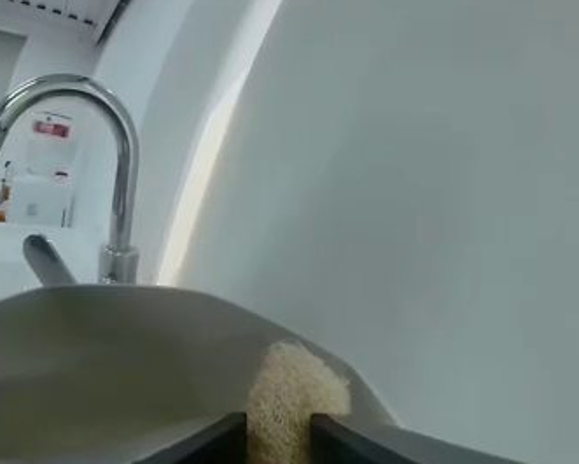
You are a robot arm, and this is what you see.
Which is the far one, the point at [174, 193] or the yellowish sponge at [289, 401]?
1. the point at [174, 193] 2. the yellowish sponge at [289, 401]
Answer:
1
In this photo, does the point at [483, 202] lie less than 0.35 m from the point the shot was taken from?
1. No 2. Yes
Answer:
2
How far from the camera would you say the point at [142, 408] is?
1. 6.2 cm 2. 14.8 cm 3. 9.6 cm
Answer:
2
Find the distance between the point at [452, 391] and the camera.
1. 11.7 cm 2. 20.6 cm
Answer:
2
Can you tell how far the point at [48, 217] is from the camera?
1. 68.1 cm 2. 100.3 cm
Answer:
2
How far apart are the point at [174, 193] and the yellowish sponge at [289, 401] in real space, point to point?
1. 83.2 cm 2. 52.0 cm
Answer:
2
